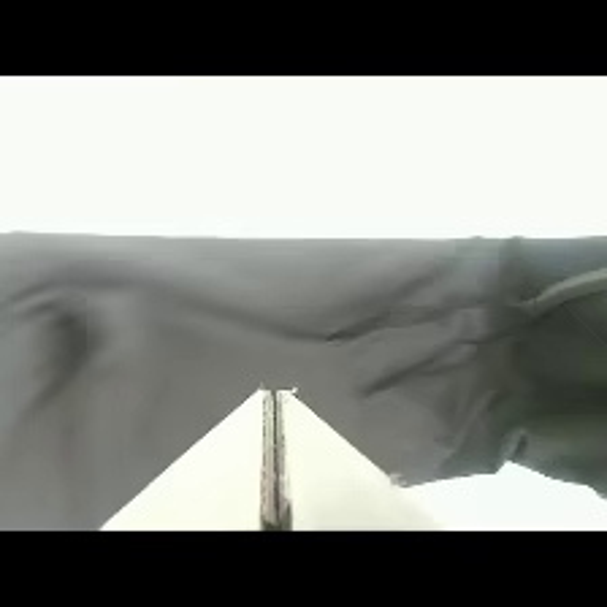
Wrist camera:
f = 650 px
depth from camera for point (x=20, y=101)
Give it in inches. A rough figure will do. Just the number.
13
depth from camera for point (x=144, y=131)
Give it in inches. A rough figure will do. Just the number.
14
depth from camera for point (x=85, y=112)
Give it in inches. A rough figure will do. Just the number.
13
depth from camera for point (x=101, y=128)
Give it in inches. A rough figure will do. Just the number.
13
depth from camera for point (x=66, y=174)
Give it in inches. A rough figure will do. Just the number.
13
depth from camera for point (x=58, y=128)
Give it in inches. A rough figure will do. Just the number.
13
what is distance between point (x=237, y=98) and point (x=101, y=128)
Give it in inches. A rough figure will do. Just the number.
3
